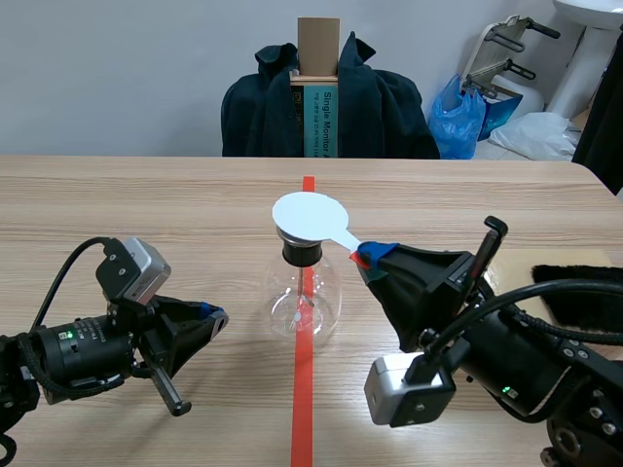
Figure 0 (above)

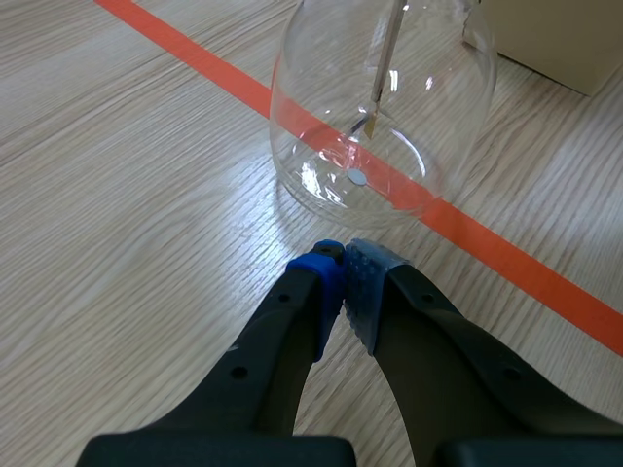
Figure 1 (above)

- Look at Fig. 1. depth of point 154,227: 18.7 cm.
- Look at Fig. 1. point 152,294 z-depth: 17.0 cm.
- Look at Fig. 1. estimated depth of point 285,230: 19.0 cm.
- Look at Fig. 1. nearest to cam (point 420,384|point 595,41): Point 420,384.
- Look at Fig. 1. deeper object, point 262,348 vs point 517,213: Point 517,213.
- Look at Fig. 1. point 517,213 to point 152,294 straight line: 18.7 cm.
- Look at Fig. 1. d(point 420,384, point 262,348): 4.6 cm.
